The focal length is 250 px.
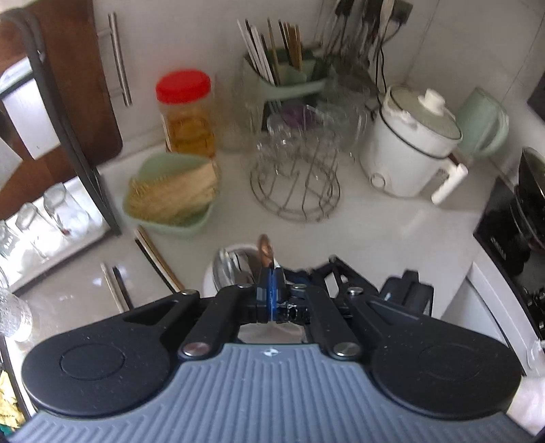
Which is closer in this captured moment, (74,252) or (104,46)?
(104,46)

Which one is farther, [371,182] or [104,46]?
[371,182]

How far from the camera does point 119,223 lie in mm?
380

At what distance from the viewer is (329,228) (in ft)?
1.43

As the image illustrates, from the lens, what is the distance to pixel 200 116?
0.40 meters

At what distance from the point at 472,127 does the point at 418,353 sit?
2.629ft

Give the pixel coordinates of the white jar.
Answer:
[232,269]

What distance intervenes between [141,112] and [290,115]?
28.0cm

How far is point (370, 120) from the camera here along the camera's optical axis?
0.51 meters

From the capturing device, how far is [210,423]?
0.116 ft

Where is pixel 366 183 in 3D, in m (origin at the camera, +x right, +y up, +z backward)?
(0.198, 0.067, -0.512)

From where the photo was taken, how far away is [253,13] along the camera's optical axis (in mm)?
373

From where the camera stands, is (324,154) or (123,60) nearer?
(123,60)

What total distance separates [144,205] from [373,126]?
44.3cm

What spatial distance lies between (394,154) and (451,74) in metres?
0.72

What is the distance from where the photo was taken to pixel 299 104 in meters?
0.39

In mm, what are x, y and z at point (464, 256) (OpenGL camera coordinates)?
(428, -92, -445)

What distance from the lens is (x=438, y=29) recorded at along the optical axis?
637 mm
